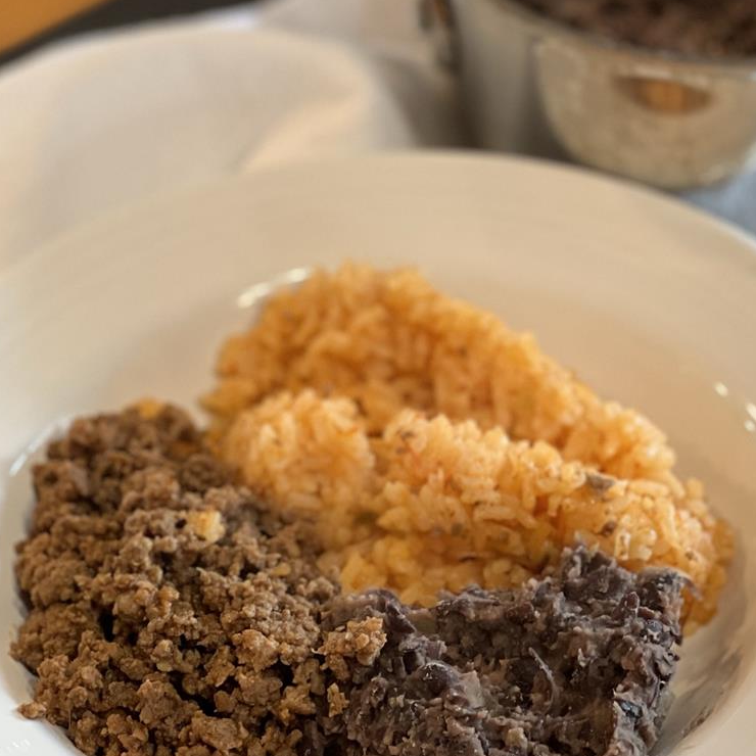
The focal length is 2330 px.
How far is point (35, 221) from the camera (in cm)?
74.0
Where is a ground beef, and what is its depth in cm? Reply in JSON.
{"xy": [176, 627], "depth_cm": 55.1}
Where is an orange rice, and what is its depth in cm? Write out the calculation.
Pixel: (449, 444)
Endpoints: (220, 359), (726, 551)
Span in the image = sqrt((726 - 220)^2 + (551 - 359)^2) = 541 px
Physical span ≈ 14.1 cm
Depth = focal length * physical span / span in the image = 2330 * 14.1 / 541 = 60.7 cm
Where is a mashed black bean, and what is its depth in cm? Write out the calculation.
Pixel: (502, 697)
Endpoints: (343, 748), (678, 636)
Span in the image = sqrt((678 - 343)^2 + (748 - 636)^2) = 353 px
Physical span ≈ 8.2 cm
Depth = focal length * physical span / span in the image = 2330 * 8.2 / 353 = 54.1 cm
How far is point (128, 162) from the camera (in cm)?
77.8
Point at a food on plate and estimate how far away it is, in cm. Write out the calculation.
Pixel: (367, 575)
Endpoints: (24, 592), (726, 554)
Span in the image = sqrt((726 - 24)^2 + (592 - 554)^2) = 703 px
Physical span ≈ 17.3 cm
Depth = focal length * physical span / span in the image = 2330 * 17.3 / 703 = 57.3 cm
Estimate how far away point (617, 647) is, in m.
0.54
